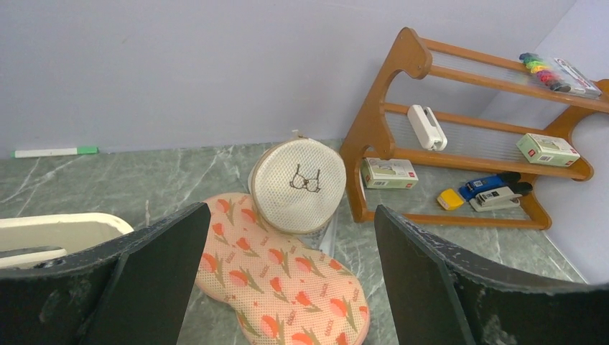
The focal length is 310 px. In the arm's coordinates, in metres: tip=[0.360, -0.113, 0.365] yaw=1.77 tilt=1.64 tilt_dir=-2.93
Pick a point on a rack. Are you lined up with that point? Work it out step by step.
Rack: at (419, 57)
Spot straight below the gripper: below the picture
Offset right in the picture ≈ 0.186 m
Offset up in the picture ≈ 0.342 m
Picture right, in the arm's axes = (cos(yaw), sin(yaw)) = (cos(1.77), sin(1.77)) = (-0.198, 0.980)
Picture up, in the arm's axes = (-sin(yaw), cos(yaw)) = (-0.980, -0.198)
Move = offset right × picture right + offset up × picture up = 0.186 × (-0.198, 0.980) + 0.342 × (-0.980, -0.198) = (-0.372, 0.115) m
Target = tip + move = (0.360, -0.113) + (-0.372, 0.115) = (-0.012, 0.002) m
Length of the move = √((-0.372)² + 0.115²) = 0.389 m
Lined up (within 0.02 m)? 0.389 ≥ 0.02, so no
